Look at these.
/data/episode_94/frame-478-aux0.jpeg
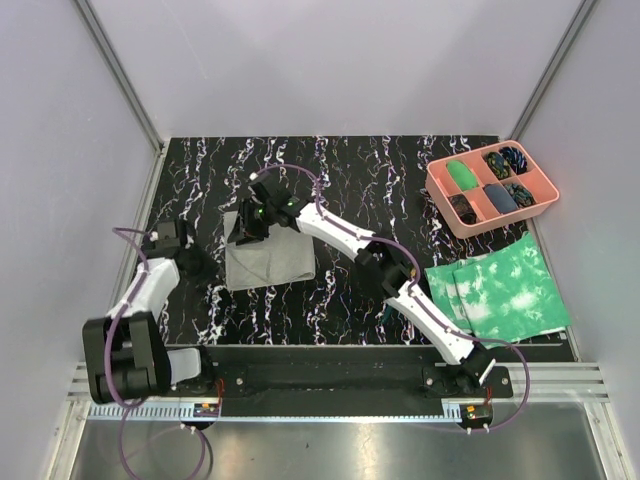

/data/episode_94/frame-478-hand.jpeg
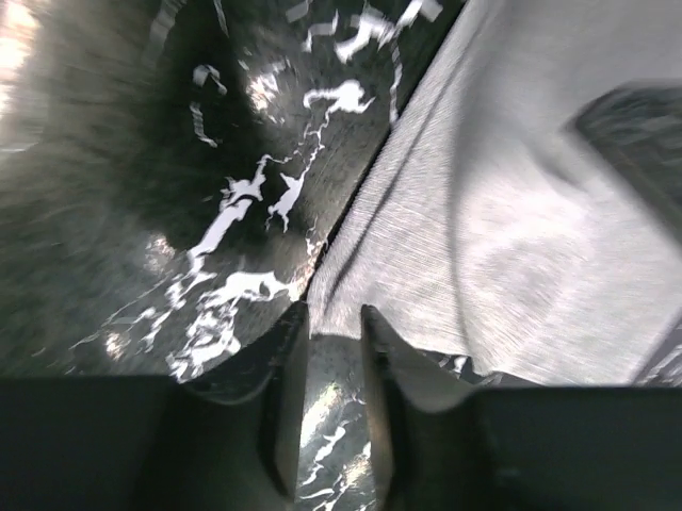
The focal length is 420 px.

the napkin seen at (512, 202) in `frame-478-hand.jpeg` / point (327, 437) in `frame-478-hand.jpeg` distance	162mm
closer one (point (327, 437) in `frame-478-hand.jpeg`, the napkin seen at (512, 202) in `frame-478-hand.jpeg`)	The napkin seen at (512, 202) in `frame-478-hand.jpeg`
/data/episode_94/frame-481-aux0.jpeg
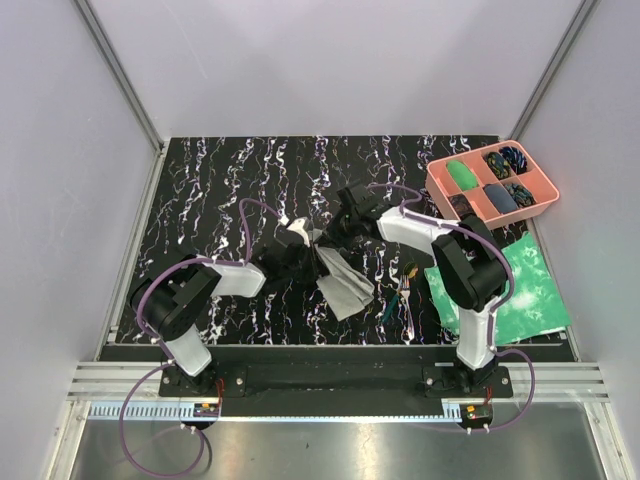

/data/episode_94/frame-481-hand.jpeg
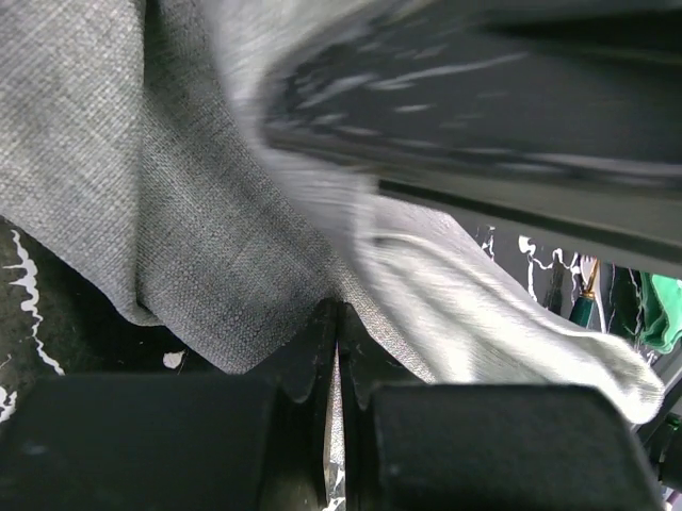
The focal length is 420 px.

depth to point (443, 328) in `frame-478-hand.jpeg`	222mm
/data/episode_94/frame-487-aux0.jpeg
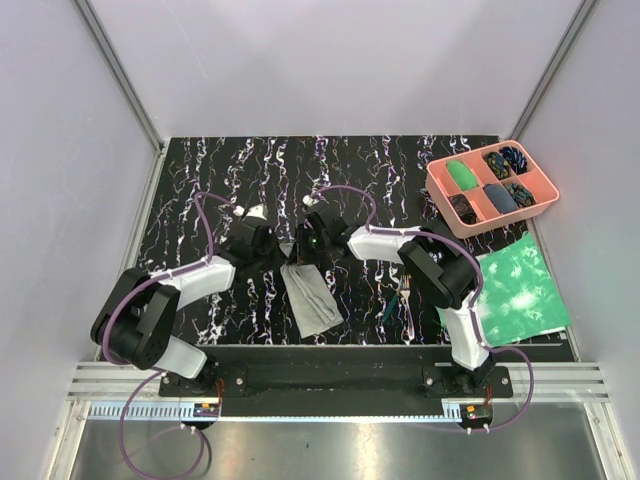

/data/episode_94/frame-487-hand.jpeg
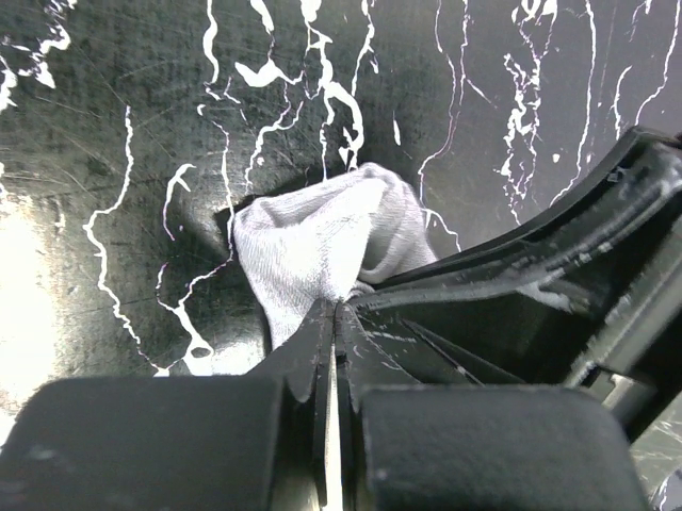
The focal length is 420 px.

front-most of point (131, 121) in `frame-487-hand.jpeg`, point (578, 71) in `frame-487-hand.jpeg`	Point (131, 121) in `frame-487-hand.jpeg`
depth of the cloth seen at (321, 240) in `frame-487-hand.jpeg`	143mm
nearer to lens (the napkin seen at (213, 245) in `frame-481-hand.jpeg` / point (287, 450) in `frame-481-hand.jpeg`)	Point (287, 450) in `frame-481-hand.jpeg`
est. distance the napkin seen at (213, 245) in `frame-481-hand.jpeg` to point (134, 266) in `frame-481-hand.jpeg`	24mm
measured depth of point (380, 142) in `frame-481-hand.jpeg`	61mm
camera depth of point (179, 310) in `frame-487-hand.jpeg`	154mm
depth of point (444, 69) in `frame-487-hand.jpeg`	184mm
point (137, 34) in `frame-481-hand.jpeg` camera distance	98mm
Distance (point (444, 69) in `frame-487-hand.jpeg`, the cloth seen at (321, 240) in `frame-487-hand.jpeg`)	102mm
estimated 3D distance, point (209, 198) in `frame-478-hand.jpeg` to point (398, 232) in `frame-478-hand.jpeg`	79mm
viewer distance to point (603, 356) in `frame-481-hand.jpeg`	189mm
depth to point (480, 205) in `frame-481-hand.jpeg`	63mm
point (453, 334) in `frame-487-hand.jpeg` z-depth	128mm
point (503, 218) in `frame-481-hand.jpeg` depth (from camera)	65mm
